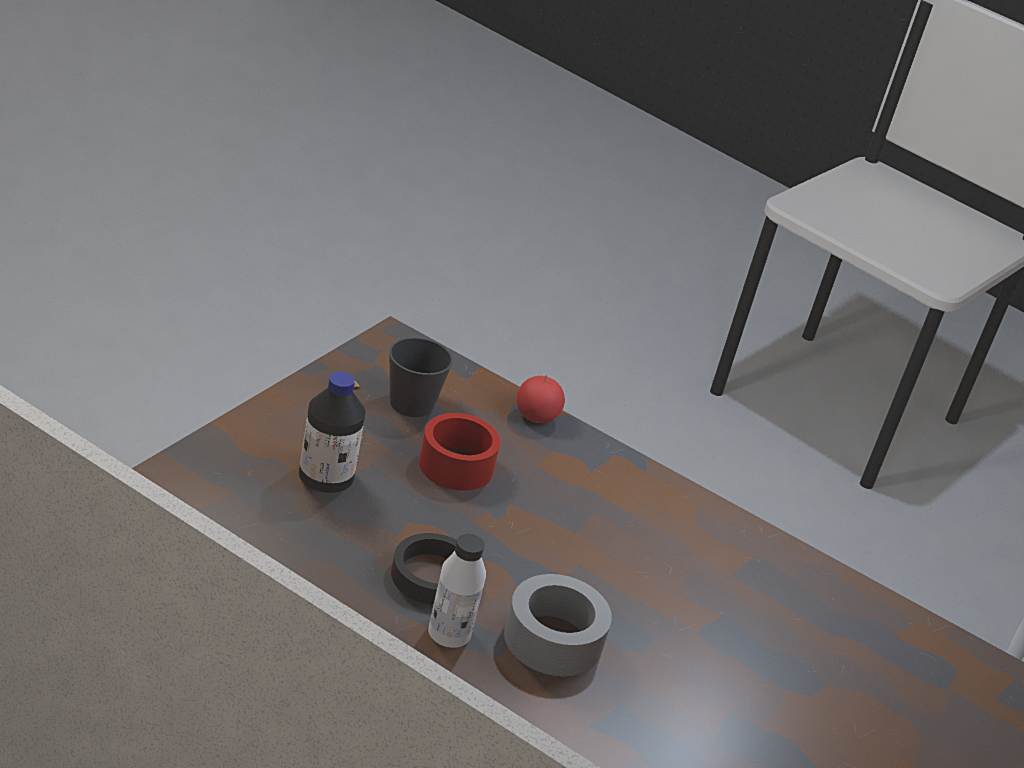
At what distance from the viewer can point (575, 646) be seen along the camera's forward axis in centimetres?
174.4

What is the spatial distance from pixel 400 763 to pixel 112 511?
0.372m

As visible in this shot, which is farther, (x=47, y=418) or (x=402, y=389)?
(x=402, y=389)

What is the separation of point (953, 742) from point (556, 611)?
1.531 ft

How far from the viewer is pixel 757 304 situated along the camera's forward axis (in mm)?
3781

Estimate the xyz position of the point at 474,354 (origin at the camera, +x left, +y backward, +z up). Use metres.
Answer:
(0.079, -3.375, 0.062)

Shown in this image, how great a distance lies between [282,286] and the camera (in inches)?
135.67

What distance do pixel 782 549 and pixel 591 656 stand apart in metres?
0.374

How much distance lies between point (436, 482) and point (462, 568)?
29.6cm

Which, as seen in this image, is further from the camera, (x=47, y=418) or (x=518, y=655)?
(x=518, y=655)

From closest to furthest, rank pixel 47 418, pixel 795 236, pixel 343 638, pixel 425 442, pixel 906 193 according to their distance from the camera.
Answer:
pixel 343 638 < pixel 47 418 < pixel 425 442 < pixel 906 193 < pixel 795 236

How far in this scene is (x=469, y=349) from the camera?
11.112 feet

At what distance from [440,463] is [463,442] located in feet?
0.287

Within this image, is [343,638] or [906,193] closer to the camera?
[343,638]

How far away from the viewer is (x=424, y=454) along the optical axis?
200.3 centimetres

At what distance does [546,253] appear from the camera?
378.4 centimetres

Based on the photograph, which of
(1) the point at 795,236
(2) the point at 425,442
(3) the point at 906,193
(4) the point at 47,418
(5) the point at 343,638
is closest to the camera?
(5) the point at 343,638

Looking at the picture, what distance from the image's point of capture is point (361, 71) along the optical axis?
14.467 ft

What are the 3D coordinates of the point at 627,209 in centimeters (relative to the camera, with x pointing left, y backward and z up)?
(-29.0, -404.7, 43.8)

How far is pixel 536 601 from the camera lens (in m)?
1.819

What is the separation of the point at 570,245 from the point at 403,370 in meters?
1.831

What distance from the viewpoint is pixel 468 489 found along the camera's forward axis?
2.002m

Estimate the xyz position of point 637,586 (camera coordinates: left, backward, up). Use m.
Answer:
(-0.149, -1.916, -0.241)
